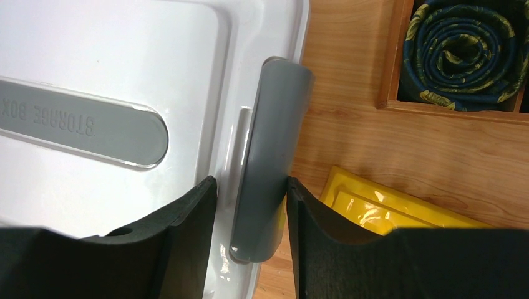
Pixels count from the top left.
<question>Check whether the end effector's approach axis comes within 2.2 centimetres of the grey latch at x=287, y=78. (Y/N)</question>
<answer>N</answer>
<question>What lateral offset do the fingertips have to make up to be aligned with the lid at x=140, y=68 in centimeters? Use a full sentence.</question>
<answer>The side offset from the fingertips to the lid at x=140, y=68 works out to 6.0 centimetres left.</answer>
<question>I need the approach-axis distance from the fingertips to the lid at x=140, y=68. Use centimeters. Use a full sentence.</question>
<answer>Moving straight along its axis, the tool tip reaches the level of the lid at x=140, y=68 after 4.5 centimetres.</answer>
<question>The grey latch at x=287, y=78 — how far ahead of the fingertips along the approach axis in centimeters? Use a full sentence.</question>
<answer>The forward offset of the grey latch at x=287, y=78 from the gripper's fingertips along the tool axis is 2.6 centimetres.</answer>
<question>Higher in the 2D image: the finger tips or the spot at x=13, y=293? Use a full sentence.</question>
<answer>In the 2D image, the finger tips appear higher than the spot at x=13, y=293.</answer>
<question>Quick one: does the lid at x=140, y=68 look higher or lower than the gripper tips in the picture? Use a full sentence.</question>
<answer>The lid at x=140, y=68 is higher in the picture.</answer>
